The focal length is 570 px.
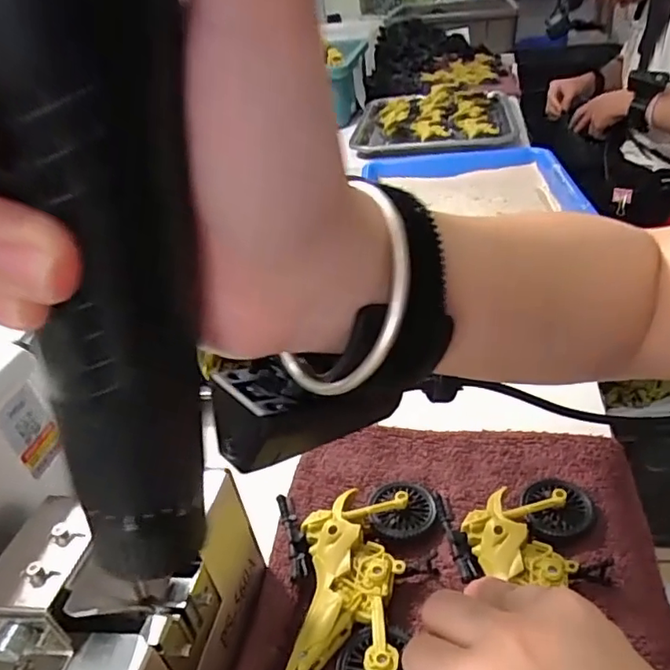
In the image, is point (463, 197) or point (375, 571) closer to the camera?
point (375, 571)

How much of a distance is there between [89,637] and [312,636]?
89 mm

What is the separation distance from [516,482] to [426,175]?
563 mm

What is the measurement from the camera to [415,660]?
183 mm

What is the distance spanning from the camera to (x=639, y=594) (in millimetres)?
233

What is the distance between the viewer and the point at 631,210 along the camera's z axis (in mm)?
1181

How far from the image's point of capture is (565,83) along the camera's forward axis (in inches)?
50.66

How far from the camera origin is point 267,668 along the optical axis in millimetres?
232

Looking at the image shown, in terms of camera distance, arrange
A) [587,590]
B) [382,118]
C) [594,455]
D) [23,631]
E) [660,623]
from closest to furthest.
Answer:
1. [23,631]
2. [660,623]
3. [587,590]
4. [594,455]
5. [382,118]

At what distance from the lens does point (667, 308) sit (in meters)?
0.254

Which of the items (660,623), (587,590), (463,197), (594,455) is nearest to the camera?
(660,623)

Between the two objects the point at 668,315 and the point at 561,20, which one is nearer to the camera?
the point at 668,315

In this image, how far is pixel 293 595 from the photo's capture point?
0.847 feet

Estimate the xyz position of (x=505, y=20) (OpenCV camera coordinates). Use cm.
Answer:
(43.8, -78.1, 148.2)

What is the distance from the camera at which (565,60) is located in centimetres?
239.8

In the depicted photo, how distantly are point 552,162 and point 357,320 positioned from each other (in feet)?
2.094

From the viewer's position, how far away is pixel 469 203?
2.297 feet

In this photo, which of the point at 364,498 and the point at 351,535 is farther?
the point at 364,498

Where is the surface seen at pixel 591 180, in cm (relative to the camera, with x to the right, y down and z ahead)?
(59.5, -35.2, 128.5)

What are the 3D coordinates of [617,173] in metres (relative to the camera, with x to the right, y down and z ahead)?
(0.625, -0.353, 1.223)

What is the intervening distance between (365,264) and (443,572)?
0.597 ft

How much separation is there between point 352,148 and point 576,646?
0.826 metres

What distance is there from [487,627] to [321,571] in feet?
0.343
